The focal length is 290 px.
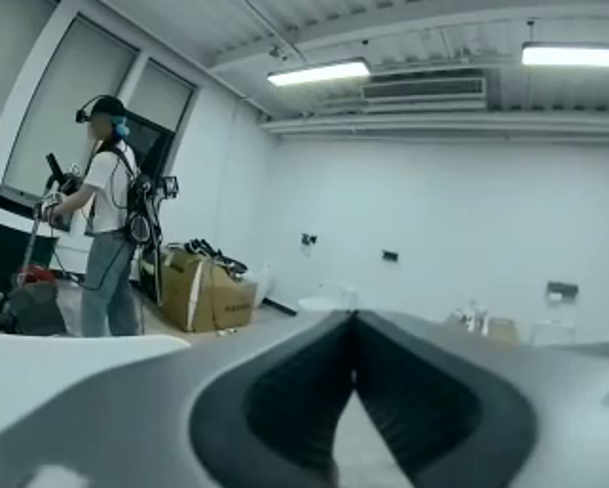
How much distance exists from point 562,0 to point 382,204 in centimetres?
246.8

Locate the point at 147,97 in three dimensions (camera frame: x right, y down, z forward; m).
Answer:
(-1.804, -1.510, 2.729)

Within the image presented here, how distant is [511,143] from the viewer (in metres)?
2.263

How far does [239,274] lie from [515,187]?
2884 millimetres

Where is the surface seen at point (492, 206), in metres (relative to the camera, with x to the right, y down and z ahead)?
(1.788, -0.291, 2.380)

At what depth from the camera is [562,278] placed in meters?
1.995

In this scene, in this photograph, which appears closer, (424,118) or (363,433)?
(363,433)

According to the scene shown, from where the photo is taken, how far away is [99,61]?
7.243 ft

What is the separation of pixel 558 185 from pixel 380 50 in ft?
6.909

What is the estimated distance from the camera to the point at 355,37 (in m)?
1.712

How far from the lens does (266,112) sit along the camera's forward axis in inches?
142.09

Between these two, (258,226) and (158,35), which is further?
(258,226)

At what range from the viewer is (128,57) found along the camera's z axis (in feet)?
7.886

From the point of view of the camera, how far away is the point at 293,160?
384.4 centimetres

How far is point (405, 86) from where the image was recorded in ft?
7.171

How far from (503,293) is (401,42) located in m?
2.423

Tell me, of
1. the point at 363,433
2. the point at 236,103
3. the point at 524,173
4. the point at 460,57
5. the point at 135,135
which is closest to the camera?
the point at 363,433

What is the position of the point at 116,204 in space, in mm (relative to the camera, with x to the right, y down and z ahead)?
(-987, -164, 1390)

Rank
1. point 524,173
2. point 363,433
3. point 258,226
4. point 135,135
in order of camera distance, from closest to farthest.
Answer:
1. point 363,433
2. point 524,173
3. point 135,135
4. point 258,226

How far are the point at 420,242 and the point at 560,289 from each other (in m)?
1.401

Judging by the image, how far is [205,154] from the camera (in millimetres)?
3301

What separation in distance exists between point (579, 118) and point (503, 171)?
0.874m

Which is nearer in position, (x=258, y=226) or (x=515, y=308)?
(x=515, y=308)
